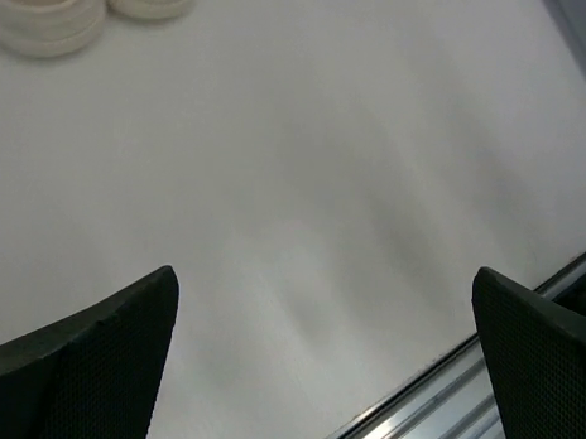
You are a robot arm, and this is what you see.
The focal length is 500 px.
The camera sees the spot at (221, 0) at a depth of 42.9 cm.
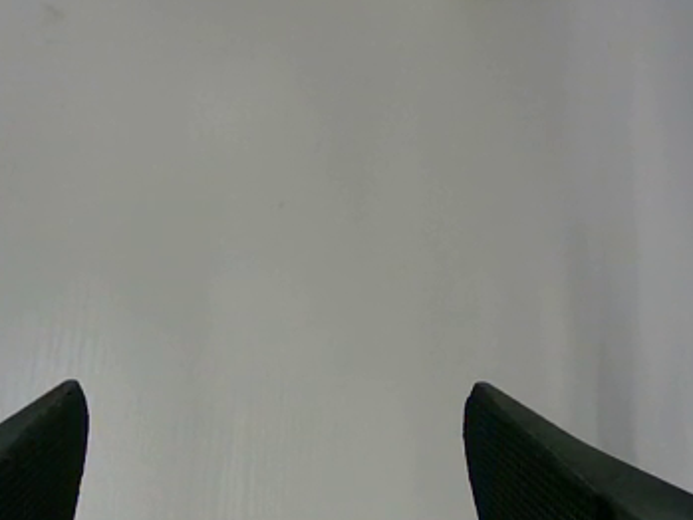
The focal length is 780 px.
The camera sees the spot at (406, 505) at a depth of 44.0 cm.
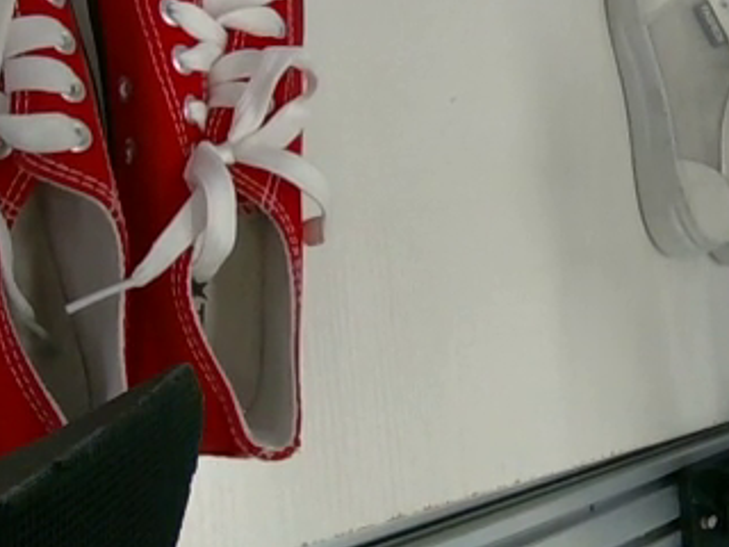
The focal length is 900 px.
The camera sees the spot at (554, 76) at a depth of 49.2 cm.
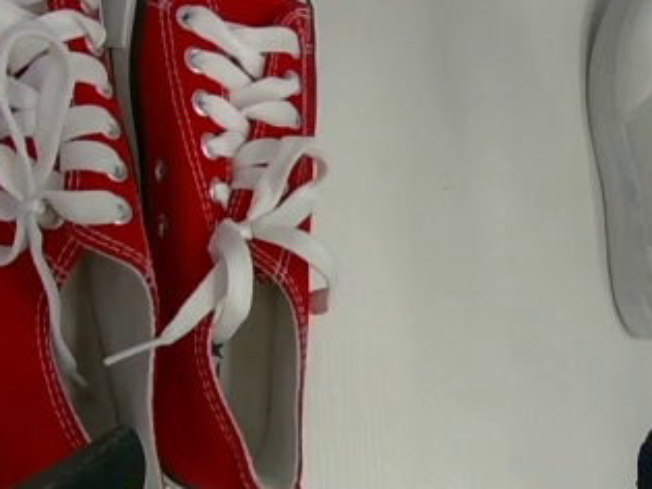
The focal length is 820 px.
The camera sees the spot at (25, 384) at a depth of 25.8 cm.
